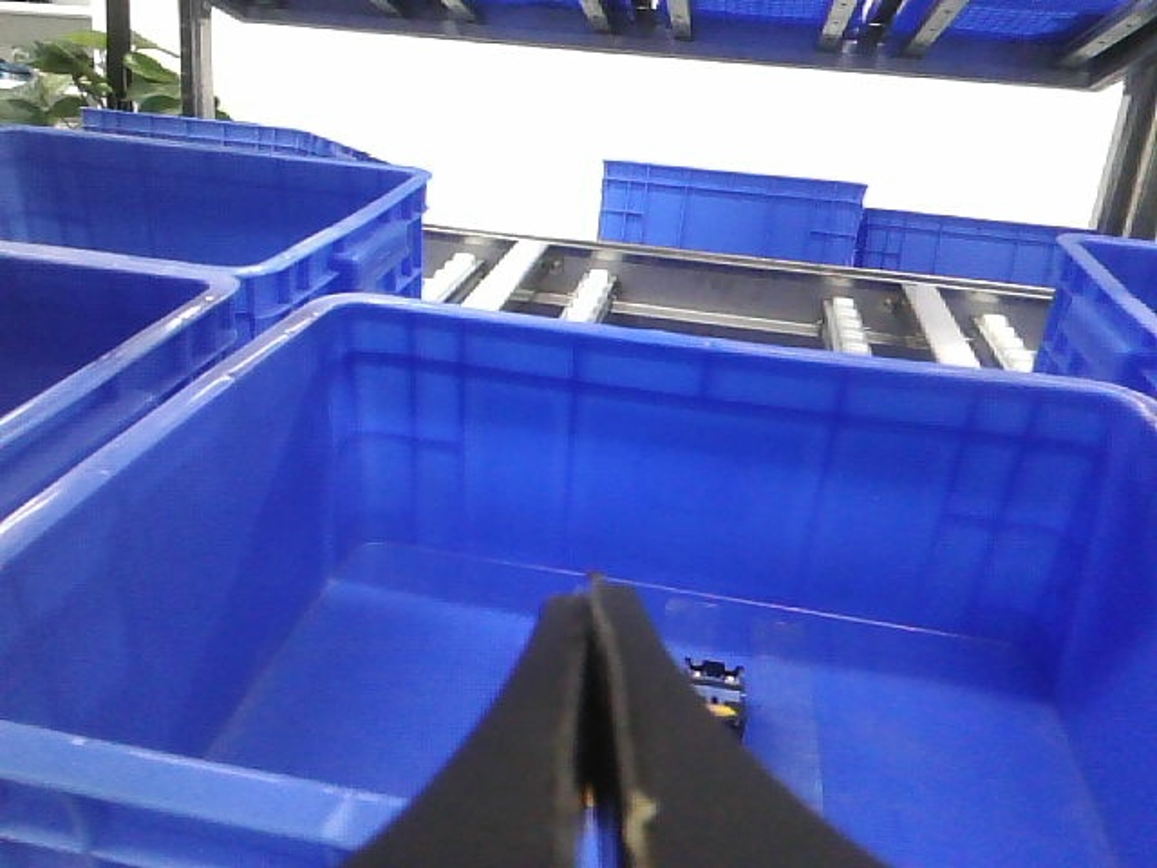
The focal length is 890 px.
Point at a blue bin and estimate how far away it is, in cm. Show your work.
Location: (664, 207)
Edge pixels: (602, 199), (857, 225)
Size in pixels = √((857 - 602)² + (225 - 199)²) = 256 px
Real size ≈ 41.4 cm
Depth = focal length × real size / size in pixels = 890 × 41.4 / 256 = 143.9 cm
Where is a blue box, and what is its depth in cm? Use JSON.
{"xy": [141, 208], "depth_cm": 84.9}
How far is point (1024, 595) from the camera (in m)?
0.488
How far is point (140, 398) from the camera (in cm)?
41.6
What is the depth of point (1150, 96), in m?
1.743
